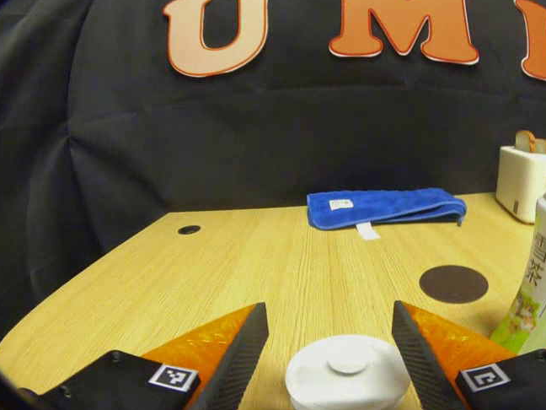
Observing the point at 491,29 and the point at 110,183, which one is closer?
the point at 491,29

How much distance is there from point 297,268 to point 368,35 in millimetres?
569

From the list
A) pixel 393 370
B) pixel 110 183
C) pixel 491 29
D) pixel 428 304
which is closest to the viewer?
pixel 393 370

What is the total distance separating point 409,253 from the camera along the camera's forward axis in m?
0.407

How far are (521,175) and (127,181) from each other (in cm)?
98.5

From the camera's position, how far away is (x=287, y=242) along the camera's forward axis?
1.757ft

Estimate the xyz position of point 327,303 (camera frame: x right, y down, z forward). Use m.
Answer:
(0.066, 0.147, 0.327)

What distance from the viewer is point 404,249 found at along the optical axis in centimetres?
42.7

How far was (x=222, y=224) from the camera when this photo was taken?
660 millimetres

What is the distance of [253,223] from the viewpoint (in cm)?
65.2

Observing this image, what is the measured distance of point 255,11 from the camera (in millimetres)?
484

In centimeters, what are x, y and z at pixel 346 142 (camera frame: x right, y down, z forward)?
(17.0, -16.8, 59.9)

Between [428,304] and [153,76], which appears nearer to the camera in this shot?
[428,304]

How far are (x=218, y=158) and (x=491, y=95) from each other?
698 mm

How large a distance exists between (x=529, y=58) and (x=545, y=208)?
631 millimetres

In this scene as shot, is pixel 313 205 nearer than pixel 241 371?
No

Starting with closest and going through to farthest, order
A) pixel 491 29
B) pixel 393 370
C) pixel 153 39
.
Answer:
pixel 393 370, pixel 491 29, pixel 153 39

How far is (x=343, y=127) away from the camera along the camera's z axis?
584 mm

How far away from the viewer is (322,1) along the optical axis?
446 mm

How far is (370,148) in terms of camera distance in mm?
590

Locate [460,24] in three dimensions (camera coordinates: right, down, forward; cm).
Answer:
(39.5, -47.5, 36.4)

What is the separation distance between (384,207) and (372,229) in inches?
2.83

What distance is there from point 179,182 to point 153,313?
460 mm
